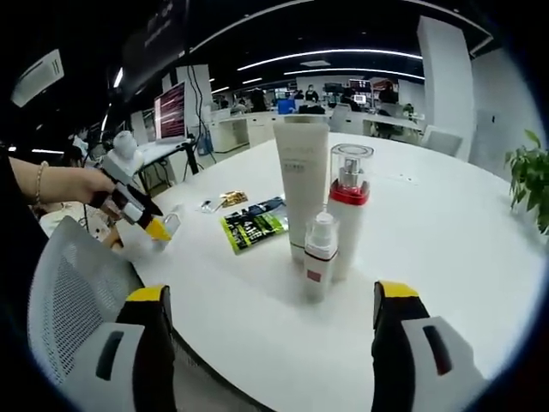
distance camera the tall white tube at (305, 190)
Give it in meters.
Depth: 0.196 m.
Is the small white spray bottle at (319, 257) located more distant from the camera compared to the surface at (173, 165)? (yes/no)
No.
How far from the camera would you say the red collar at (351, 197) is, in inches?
It's roughly 6.2 in from the lens.
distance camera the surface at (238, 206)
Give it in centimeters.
The depth is 41.6 cm.
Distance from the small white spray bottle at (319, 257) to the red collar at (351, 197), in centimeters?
Estimated: 6.3 cm.
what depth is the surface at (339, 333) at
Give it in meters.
0.156 m, roughly.
